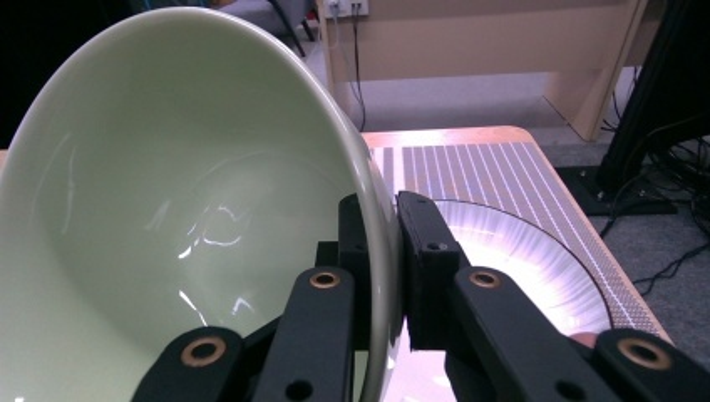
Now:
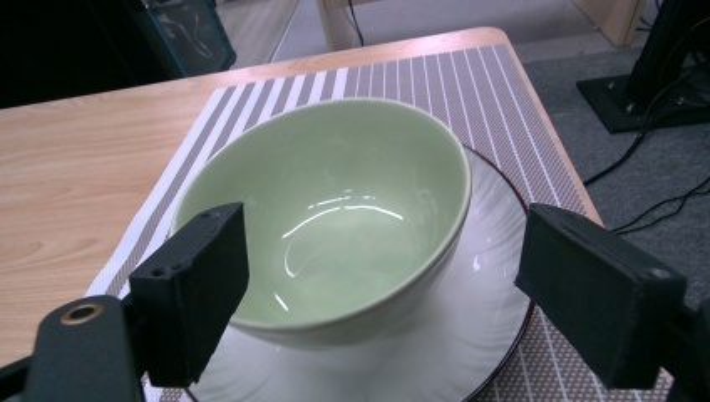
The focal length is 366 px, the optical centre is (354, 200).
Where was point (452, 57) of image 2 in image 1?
[490, 149]
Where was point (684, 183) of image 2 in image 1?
[651, 266]
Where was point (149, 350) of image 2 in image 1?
on the gripper
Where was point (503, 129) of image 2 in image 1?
[544, 212]
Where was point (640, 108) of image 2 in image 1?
[609, 196]
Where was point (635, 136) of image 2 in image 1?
[606, 220]
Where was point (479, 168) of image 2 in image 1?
[544, 242]
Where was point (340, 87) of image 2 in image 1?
[398, 163]
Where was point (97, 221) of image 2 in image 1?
hidden
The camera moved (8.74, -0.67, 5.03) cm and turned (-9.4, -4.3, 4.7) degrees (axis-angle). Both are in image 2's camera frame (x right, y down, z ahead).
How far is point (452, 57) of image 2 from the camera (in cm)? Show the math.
Same point in image 1: (490, 149)
Lens distortion: small
Corrected for the turn = (490, 149) rotated by (9.4, 4.3, -4.7) degrees = (521, 70)
Shift in x = 521 - 452 = 69 px
Pixels from centre = 521 - 354 = 167 px
Depth = (focal length * move right - pixels from centre * move ahead) / shift = (366 * 8.74 - 167 * 5.03) / 69 = (3198.84 - 840.01) / 69 = 2358.83 / 69 = 34.2 cm
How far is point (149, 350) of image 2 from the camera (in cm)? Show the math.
Same point in image 1: it moves with the camera, so can't triangulate
Estimated depth: about 6.6 cm
